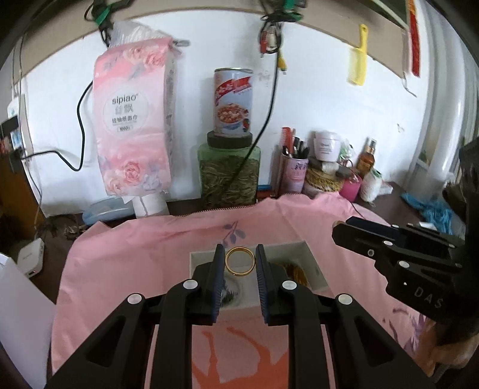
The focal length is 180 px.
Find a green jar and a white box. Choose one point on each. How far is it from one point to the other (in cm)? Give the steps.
Green jar: at (220, 157), depth ≈ 31.4 cm
White box: at (296, 253), depth ≈ 29.2 cm
Difference across the image ≈ 21.0 cm
Depth difference = 31.4 - 29.2 = 2.2 cm
Straight-line distance = √(difference across the image² + depth difference²) = √(21.0² + 2.2²) = 21.1 cm
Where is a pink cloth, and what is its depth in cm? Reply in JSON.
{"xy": [143, 255], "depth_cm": 28.5}
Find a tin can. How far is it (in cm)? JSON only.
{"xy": [233, 89], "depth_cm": 24.2}
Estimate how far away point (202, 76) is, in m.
0.285
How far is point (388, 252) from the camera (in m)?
0.082
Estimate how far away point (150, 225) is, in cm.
30.9
